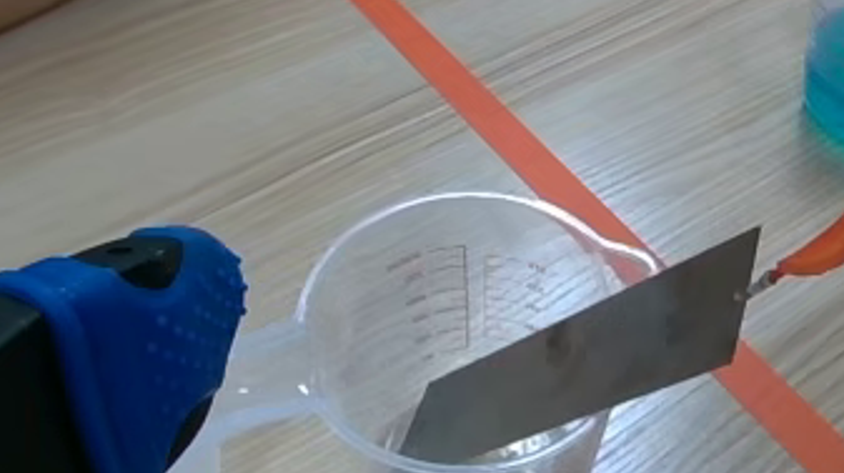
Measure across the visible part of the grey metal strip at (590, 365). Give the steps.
Actual size: about 2.3 cm
Edge pixels: (569, 318), (610, 407)
Size in the image = sqrt((610 - 569)^2 + (407 - 318)^2) = 98 px
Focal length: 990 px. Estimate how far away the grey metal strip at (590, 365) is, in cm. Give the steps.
Distance from the camera = focal length * actual size / size in the image = 990 * 2.3 / 98 = 23.2 cm
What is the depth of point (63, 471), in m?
0.09
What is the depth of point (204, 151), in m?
0.43
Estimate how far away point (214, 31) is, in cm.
48.5
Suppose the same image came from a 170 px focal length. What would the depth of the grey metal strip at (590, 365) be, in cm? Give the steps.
Distance from the camera = focal length * actual size / size in the image = 170 * 2.3 / 98 = 4.0 cm
